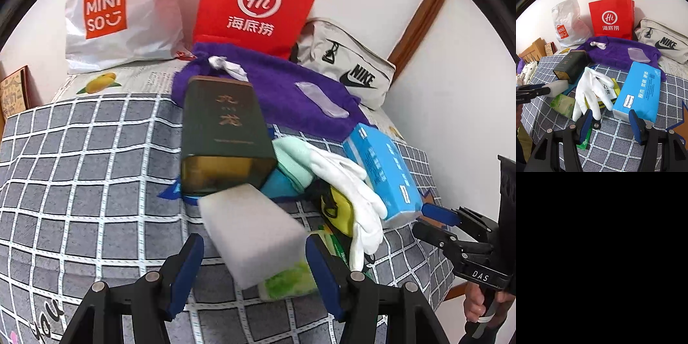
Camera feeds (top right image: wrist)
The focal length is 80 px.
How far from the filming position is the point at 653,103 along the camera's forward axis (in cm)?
13.1

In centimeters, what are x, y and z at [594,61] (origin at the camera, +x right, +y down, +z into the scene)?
(-3.0, -9.5, 30.9)

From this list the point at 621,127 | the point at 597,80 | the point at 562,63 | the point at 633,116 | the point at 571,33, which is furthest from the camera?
the point at 571,33

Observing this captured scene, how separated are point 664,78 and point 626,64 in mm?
141

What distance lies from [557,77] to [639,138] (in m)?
0.317

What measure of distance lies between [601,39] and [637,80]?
0.369m

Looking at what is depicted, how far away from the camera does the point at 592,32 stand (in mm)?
460

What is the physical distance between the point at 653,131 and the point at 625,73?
0.223 m

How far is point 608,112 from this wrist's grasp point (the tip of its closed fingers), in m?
0.071

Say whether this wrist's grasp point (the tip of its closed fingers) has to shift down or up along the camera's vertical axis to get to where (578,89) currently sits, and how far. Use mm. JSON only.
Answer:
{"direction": "up", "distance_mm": 35}

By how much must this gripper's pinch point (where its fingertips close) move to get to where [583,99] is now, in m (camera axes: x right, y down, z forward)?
(-0.054, -0.016, 0.039)

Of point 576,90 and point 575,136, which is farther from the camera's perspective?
point 576,90

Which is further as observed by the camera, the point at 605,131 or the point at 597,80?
the point at 597,80

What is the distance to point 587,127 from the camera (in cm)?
8.7

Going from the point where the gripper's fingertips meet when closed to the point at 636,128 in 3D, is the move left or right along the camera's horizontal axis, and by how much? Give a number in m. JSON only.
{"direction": "right", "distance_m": 0.022}

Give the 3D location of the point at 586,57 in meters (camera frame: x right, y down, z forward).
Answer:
(-0.060, -0.110, 0.298)

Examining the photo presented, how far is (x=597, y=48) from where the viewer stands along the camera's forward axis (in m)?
0.388

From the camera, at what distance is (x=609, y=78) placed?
20.7 centimetres

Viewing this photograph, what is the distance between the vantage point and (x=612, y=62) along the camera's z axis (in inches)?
10.57

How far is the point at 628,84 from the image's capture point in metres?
0.170

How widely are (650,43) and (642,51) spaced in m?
0.071

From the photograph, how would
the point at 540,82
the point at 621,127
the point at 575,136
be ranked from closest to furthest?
the point at 575,136 → the point at 621,127 → the point at 540,82

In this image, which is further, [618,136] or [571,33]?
[571,33]

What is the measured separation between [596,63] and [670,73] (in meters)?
0.312

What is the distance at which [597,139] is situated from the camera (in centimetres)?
15.7

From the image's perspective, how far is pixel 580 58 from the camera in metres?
0.267

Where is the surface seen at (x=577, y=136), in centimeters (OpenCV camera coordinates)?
(-2.6, 4.8, 6.7)
